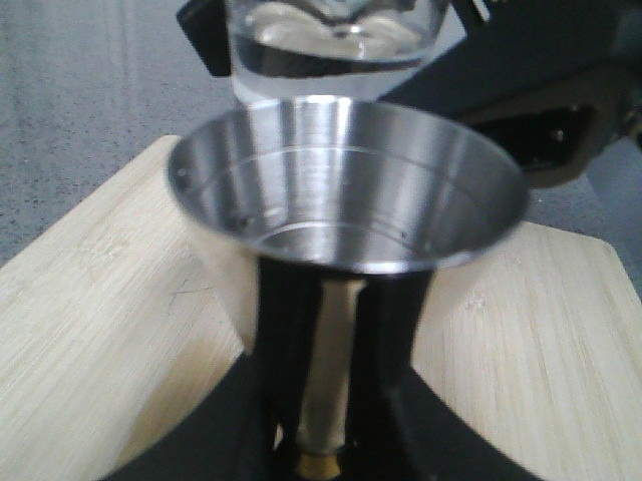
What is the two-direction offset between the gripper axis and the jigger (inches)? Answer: Just 0.0 in to the right and 1.7 in up.
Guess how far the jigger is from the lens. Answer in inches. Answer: Roughly 3.4 in.
